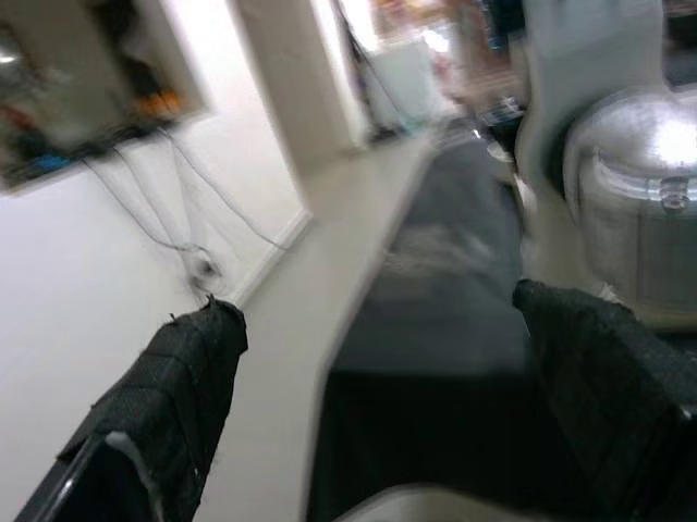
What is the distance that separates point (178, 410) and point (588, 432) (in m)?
0.07

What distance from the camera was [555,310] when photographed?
8.9cm

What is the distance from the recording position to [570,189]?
0.21 m

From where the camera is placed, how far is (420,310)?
1.429ft

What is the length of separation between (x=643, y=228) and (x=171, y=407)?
175mm

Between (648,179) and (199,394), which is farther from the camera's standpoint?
(648,179)

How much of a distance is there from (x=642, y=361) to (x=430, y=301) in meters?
0.38

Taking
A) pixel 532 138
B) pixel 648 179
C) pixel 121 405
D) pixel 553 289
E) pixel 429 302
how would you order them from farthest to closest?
pixel 429 302, pixel 532 138, pixel 648 179, pixel 553 289, pixel 121 405

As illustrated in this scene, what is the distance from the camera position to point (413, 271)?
0.51 m

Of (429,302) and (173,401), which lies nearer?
(173,401)

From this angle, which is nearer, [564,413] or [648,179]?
[564,413]

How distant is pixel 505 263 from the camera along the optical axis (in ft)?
1.52

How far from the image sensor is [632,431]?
6.6 centimetres

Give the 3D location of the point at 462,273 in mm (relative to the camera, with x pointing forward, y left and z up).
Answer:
(472, -118, -14)

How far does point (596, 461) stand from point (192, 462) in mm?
68

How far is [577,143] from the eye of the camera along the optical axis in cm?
21.1

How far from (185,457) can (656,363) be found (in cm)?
7.5

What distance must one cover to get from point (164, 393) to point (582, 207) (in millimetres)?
192

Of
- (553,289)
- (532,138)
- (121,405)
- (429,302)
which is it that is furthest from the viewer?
(429,302)

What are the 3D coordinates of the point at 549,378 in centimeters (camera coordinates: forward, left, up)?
(8.9, -4.0, -2.4)

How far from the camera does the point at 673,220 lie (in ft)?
0.53

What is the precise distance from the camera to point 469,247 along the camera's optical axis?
51.7 centimetres

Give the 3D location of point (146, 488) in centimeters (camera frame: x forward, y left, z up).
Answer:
(6.2, 2.9, -3.2)
